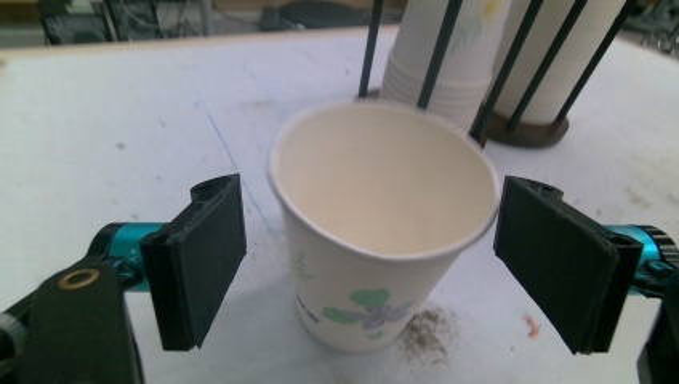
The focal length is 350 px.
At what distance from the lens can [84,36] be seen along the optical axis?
1.170 m

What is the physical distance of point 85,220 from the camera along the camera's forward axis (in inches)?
6.93

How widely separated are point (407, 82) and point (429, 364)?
6.52 inches

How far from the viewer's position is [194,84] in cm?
29.2

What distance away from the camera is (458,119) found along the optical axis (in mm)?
239

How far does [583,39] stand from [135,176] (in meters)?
0.312

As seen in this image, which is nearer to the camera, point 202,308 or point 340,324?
point 202,308

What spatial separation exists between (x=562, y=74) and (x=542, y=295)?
24.6 centimetres

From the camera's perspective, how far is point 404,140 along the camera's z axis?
0.408 feet

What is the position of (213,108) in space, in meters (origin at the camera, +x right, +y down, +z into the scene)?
(-0.098, -0.065, 0.269)

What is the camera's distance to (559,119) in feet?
0.986

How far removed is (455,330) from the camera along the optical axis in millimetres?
157

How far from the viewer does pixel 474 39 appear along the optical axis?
0.200 metres

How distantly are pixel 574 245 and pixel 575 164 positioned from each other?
248 mm

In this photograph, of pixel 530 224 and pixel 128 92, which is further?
pixel 128 92

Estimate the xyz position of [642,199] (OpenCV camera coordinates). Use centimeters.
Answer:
(22.0, 0.5, 25.0)

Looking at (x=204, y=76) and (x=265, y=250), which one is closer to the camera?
(x=265, y=250)

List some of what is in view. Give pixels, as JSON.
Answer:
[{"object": "cup", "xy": [385, 240]}]
